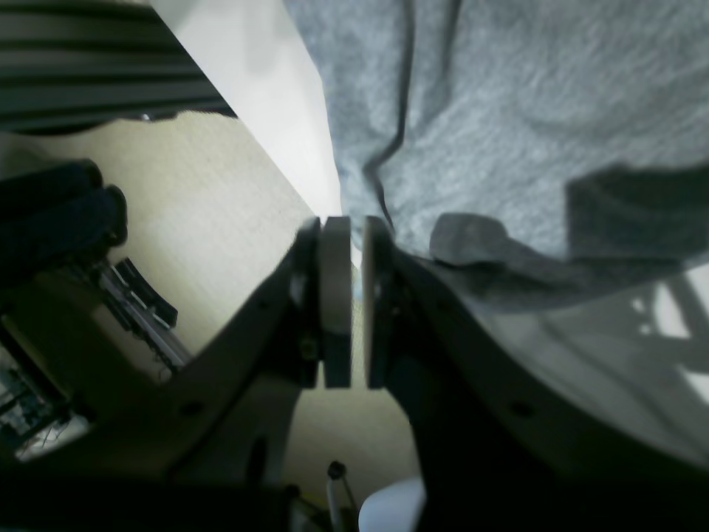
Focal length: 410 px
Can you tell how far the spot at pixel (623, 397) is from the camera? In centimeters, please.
Approximately 21.3 cm.

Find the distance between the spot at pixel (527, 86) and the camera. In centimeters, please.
Depth: 17.6 cm.

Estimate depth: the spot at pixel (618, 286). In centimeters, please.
It's roughly 19.0 cm from the lens.

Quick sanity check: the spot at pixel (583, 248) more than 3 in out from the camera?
Yes.

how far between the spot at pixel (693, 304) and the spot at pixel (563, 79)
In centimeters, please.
11.6 cm or so.

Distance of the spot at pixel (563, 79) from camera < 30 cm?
Yes.

